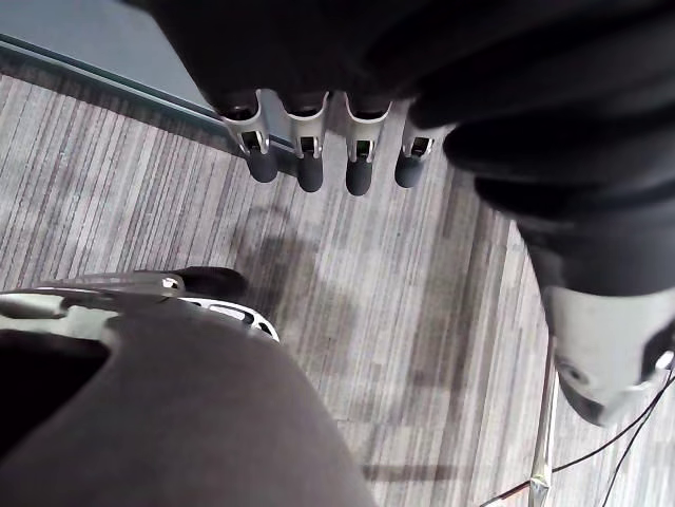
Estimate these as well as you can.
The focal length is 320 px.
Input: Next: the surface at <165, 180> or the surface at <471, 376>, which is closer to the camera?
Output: The surface at <165, 180>.
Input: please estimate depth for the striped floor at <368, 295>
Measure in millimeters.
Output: 677 millimeters.
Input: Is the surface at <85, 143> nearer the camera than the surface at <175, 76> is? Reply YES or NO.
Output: NO.
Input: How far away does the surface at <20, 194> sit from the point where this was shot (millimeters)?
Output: 475 millimeters.
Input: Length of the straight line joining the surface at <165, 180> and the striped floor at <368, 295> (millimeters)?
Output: 431 millimeters.
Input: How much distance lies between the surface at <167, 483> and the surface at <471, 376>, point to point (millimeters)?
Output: 815 millimeters.
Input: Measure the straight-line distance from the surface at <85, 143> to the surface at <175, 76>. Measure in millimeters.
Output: 210 millimeters.
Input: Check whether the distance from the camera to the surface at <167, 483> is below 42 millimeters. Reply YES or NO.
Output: NO.
